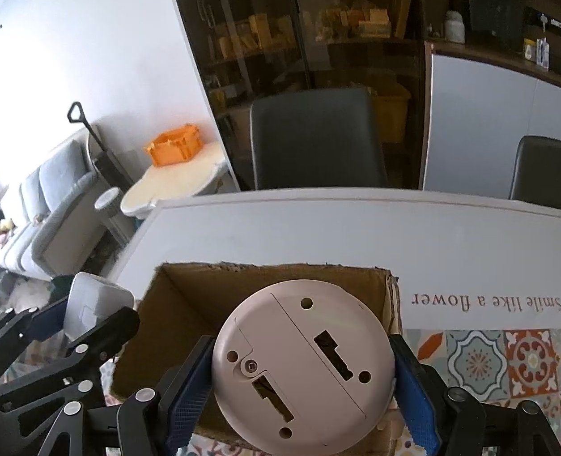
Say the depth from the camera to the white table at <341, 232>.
About 460mm.

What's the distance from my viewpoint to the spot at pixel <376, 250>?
Roughly 416mm from the viewpoint.

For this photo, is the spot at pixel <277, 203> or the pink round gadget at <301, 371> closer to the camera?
Should be the pink round gadget at <301, 371>.

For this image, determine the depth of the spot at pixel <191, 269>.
That's 257mm.

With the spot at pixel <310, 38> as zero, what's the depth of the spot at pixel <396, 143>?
By about 228mm.

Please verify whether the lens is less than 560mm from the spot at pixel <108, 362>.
Yes.

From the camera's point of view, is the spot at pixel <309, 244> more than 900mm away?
No.

